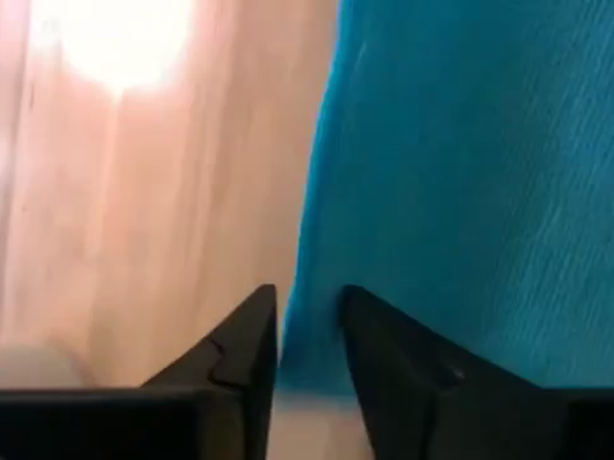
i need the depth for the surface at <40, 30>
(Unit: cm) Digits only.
21.9
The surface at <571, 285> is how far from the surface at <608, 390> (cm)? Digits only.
7.3
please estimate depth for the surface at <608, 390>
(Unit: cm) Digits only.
3.8
